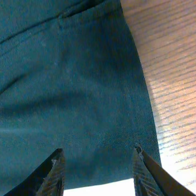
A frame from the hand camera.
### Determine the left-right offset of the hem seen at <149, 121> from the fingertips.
4.6 cm right

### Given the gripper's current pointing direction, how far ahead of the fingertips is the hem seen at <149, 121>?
6.2 cm

